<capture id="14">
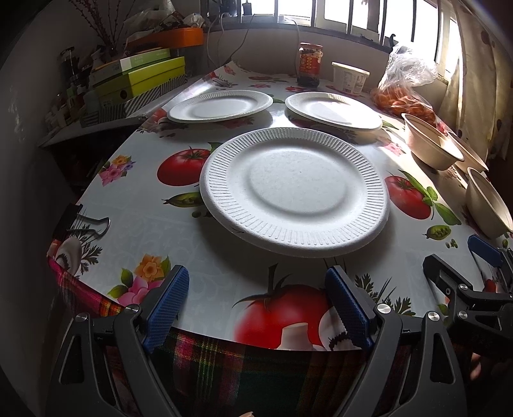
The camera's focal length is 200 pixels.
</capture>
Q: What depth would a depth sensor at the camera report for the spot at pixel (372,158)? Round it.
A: The camera is 0.21m from the spot at pixel (372,158).
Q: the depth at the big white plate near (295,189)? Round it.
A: 0.17m, roughly.
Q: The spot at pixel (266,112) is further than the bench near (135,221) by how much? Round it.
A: 0.14m behind.
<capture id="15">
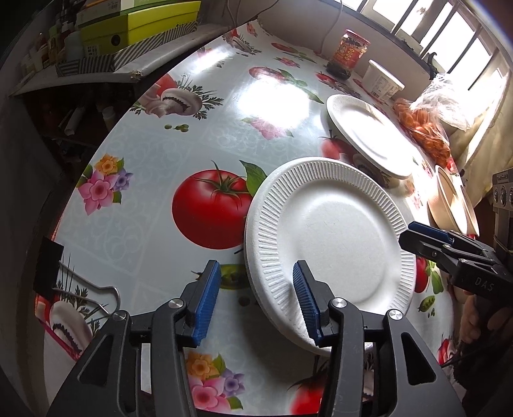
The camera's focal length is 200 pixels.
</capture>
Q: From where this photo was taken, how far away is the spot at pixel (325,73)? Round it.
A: 0.36m from the camera.
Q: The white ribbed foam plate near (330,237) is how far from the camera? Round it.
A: Roughly 0.16m from the viewpoint.
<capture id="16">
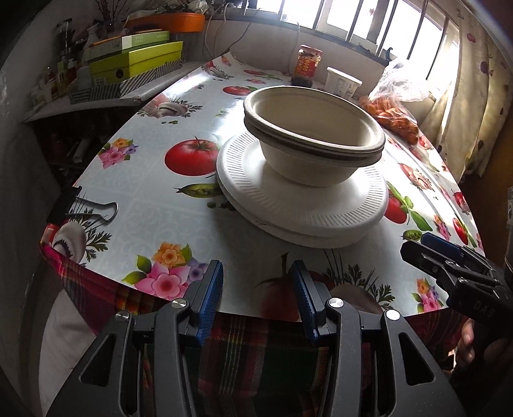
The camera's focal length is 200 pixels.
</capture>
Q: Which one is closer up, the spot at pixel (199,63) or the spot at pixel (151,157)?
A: The spot at pixel (151,157), by the look of it.
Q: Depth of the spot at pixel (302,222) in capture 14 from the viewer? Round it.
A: Maybe 0.14m.
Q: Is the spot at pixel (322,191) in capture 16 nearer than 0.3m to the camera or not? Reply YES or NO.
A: YES
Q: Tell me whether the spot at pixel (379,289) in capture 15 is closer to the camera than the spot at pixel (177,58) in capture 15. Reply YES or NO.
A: YES
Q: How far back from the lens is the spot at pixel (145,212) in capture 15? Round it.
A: That's 0.13m.
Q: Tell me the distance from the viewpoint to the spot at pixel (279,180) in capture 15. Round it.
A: About 0.15m from the camera.
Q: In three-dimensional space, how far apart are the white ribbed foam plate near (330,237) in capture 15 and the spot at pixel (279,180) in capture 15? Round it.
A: Looks like 0.06m.
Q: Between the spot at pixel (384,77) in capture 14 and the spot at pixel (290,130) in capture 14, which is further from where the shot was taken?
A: That would be the spot at pixel (384,77) in capture 14.
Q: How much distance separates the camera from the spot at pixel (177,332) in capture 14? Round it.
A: Maybe 0.09m.
